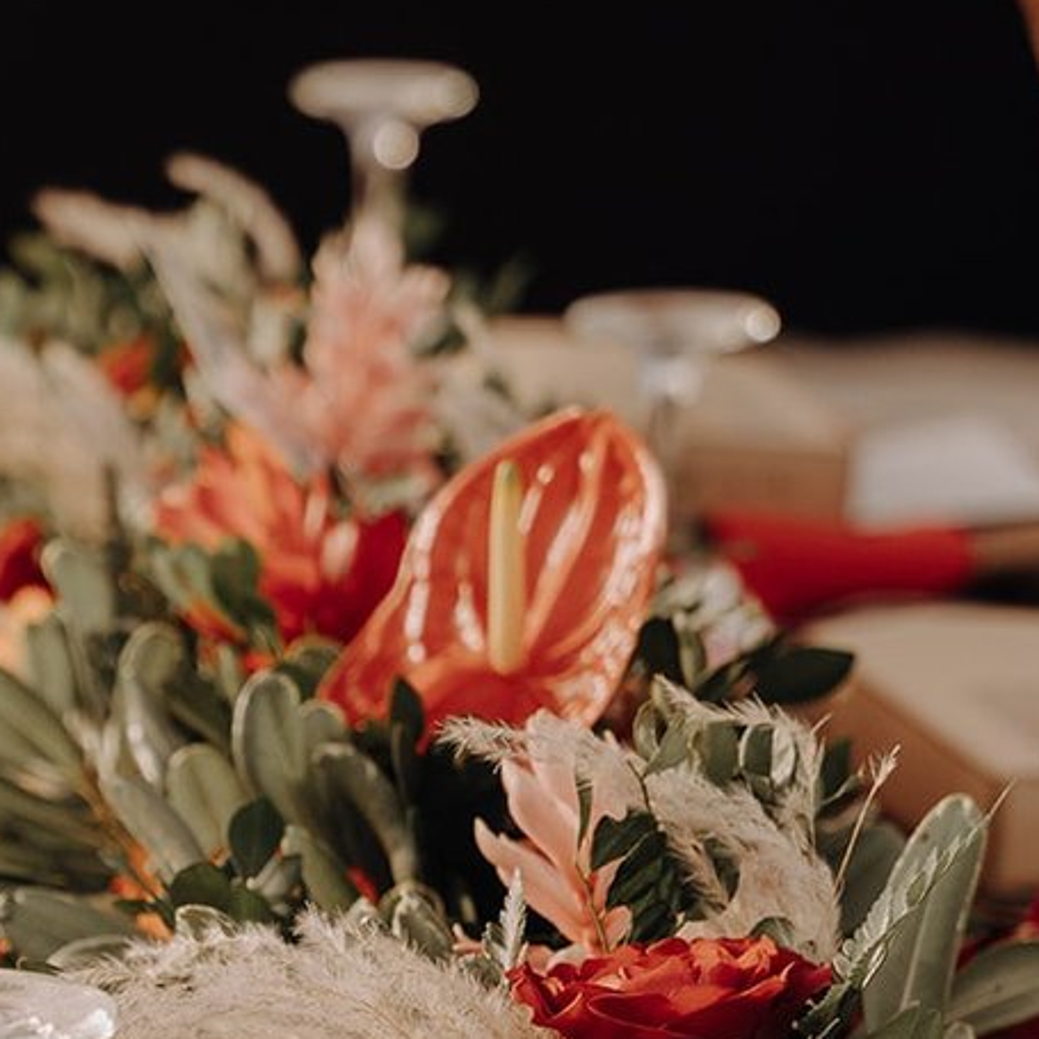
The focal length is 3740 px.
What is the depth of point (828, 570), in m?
2.287
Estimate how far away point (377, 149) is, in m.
2.211
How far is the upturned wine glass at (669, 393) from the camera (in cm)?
201.8
